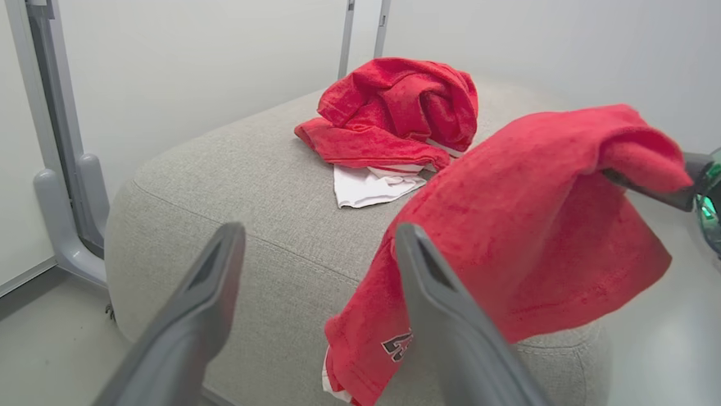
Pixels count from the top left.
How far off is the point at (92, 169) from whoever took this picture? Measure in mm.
It's about 704 millimetres away.
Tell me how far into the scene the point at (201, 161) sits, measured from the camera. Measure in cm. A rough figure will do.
About 47 centimetres from the camera.
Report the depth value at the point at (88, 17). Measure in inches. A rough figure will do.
Around 24 inches.
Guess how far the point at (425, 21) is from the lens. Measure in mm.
About 1316 millimetres from the camera.
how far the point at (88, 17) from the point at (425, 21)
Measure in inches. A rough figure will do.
Around 39 inches.
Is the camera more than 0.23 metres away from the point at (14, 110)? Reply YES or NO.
YES.
